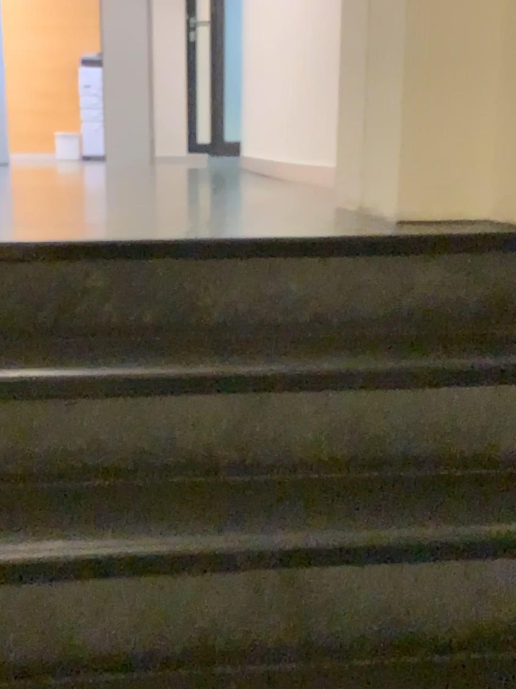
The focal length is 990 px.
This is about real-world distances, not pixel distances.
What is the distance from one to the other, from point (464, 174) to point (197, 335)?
676 millimetres

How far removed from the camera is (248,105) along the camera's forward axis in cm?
421

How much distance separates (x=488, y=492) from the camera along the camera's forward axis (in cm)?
148

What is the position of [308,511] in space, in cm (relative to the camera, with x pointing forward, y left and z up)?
(141, -7, -24)

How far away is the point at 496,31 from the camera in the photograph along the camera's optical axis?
1.90m

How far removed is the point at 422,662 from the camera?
1266 mm

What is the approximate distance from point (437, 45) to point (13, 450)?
117cm

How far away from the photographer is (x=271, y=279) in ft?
5.67

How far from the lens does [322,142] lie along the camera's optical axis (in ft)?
13.1

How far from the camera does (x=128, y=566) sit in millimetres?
1201

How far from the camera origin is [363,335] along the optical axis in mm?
1707

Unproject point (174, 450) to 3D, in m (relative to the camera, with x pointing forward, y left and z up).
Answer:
(1.46, 0.12, -0.16)

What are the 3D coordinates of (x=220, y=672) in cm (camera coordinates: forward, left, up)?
(122, 5, -41)

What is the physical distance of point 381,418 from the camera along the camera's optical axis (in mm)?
1491

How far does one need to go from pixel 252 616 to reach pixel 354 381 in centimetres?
42
